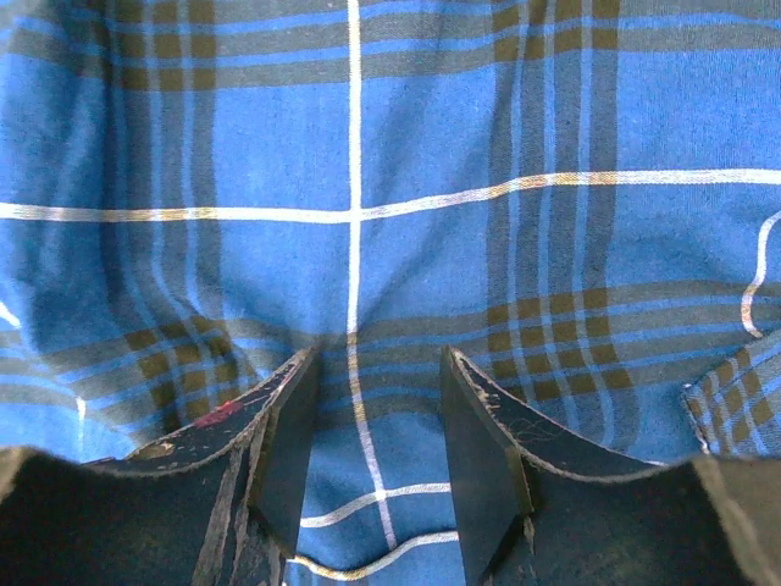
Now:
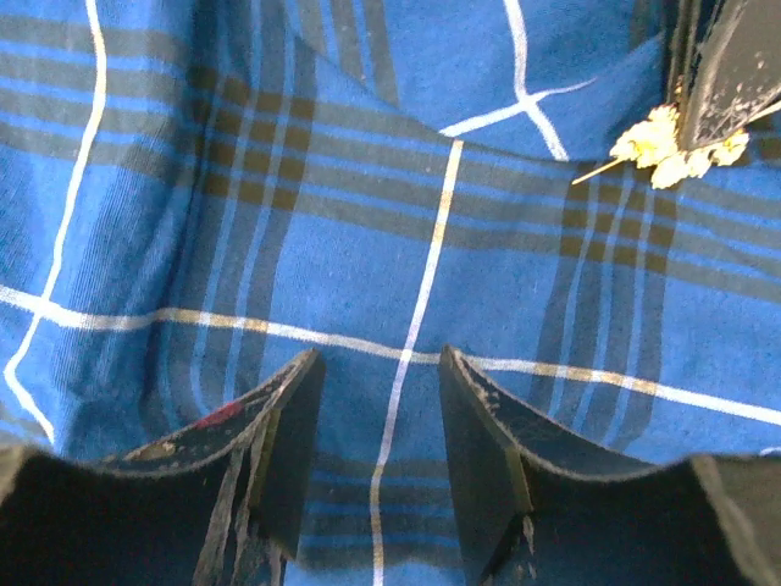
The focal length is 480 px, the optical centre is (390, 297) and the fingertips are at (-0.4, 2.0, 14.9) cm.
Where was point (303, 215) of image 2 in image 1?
[226, 90]
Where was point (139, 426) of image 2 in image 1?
[112, 323]
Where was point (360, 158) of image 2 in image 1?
[265, 13]
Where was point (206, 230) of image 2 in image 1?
[137, 127]
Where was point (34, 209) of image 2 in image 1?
out of view
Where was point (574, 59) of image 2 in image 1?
out of view
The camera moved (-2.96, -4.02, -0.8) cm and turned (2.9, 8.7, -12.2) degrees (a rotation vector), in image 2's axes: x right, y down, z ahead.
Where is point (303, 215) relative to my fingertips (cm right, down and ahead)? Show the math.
Same point in image 1: (226, 90)
Lens distortion: small
Corrected for the turn = (226, 90) rotated by (-2.9, -8.7, 12.2) degrees = (193, 68)
Disparity in y = 68 - 215 = -147 px
Pixels from centre = 68 - 297 = -229 px
Depth = (focal length * move down - pixels from centre * move ahead) / disparity = (480 * (-4.02) - (-229) * (-0.8)) / (-147) = (-1929.6 - 183.2) / (-147) = -2112.8 / (-147) = 14.4 cm
Right of the camera = (x - centre x) * depth / focal length = (303 - 390) * 14.4 / 480 = -2.6 cm
Down from the camera = (y - centre y) * depth / focal length = (215 - 297) * 14.4 / 480 = -2.5 cm
From the fingertips = (right, down, depth) - fingertips = (-2.6, -2.5, 14.4) - (-0.4, 2.0, 14.9) = (-2.2, -4.5, -0.5) cm
Between the fingers? no
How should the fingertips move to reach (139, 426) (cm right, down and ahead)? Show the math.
Same point in image 1: (112, 323)
Lens distortion: small
Corrected for the turn = (112, 323) rotated by (-2.9, -8.7, 12.2) degrees = (3, 277)
Disparity in y = 277 - 426 = -149 px
Pixels from centre = 277 - 297 = -20 px
Depth = (focal length * move down - pixels from centre * move ahead) / disparity = (480 * (-4.02) - (-20) * (-0.8)) / (-149) = (-1929.6 - 16) / (-149) = -1945.6 / (-149) = 13.1 cm
Right of the camera = (x - centre x) * depth / focal length = (139 - 390) * 13.1 / 480 = -6.9 cm
Down from the camera = (y - centre y) * depth / focal length = (426 - 297) * 13.1 / 480 = 3.5 cm
From the fingertips = (right, down, depth) - fingertips = (-6.9, 3.5, 13.1) - (-0.4, 2.0, 14.9) = (-6.5, 1.5, -1.8) cm
Between the fingers? no
